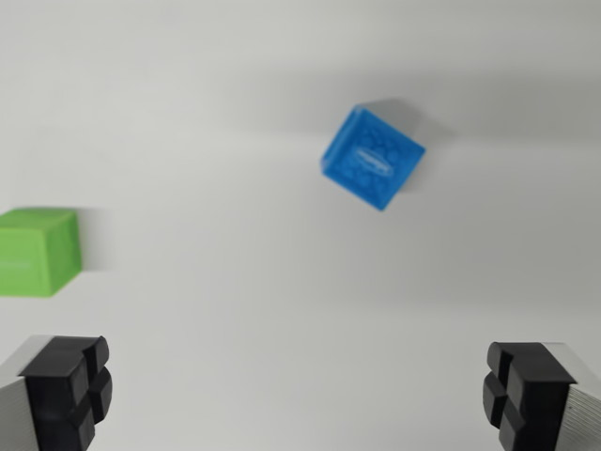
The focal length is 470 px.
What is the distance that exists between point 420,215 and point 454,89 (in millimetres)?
101

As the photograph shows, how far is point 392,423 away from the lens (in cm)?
45.5

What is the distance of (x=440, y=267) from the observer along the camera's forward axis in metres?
0.41

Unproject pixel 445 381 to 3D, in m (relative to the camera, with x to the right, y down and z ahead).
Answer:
(0.128, 0.142, 0.441)

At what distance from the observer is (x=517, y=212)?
393 millimetres

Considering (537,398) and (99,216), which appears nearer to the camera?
(537,398)

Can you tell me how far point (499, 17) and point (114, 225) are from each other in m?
0.34

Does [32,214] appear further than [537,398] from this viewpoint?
Yes

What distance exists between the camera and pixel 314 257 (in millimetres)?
406

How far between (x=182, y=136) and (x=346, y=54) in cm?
14.2

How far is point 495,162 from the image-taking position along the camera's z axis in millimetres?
381

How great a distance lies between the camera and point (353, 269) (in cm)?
40.9

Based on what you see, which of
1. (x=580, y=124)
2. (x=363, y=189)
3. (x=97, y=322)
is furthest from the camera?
(x=97, y=322)

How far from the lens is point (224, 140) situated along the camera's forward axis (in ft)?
1.24

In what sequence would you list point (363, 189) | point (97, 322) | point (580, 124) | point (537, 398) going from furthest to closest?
point (97, 322) > point (580, 124) > point (363, 189) > point (537, 398)

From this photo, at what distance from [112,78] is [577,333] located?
1.454 ft

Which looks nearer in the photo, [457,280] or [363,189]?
[363,189]

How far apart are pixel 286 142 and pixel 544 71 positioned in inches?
7.92

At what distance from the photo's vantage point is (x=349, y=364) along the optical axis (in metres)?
0.44

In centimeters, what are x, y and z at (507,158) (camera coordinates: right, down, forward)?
(15.9, -5.5, 38.0)

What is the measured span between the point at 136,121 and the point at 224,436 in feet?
0.99

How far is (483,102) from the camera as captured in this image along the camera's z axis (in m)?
0.37

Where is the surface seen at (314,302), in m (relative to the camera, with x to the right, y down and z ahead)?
(0.007, 0.066, 0.418)
